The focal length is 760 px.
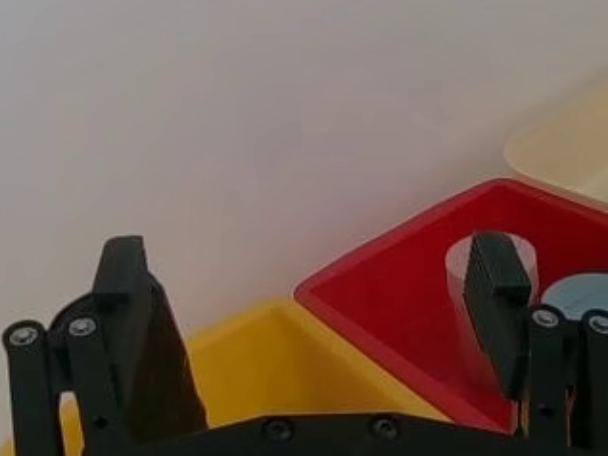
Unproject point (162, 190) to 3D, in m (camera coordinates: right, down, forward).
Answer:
(-0.090, -0.024, 0.478)

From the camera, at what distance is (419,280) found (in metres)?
0.499

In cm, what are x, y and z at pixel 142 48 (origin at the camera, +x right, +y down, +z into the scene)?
(-9.5, -10.6, 44.3)

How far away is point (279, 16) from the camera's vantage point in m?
0.484

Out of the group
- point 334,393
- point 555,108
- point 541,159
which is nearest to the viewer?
point 334,393

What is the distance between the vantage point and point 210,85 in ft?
1.553

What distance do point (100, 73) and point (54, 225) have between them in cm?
9.4

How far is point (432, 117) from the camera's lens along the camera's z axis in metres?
0.582

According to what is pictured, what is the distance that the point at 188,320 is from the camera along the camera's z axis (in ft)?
1.697

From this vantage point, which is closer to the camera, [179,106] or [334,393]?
[334,393]

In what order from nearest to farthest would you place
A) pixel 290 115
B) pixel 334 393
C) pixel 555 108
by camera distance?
pixel 334 393 → pixel 290 115 → pixel 555 108

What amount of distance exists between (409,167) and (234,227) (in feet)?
0.501

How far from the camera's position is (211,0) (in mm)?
457

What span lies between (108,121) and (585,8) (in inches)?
16.84

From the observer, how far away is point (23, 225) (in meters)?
0.439

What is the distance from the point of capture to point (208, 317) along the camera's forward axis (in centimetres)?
52.6

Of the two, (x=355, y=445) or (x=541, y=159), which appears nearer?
(x=355, y=445)

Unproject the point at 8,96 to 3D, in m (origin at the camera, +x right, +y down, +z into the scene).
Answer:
(-0.162, -0.072, 0.412)

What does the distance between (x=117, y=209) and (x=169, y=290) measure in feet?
0.225

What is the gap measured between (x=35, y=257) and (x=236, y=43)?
18.0 cm

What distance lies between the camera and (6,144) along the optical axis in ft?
1.376

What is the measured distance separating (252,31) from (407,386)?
24.4 cm

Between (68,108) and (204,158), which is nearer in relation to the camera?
(68,108)
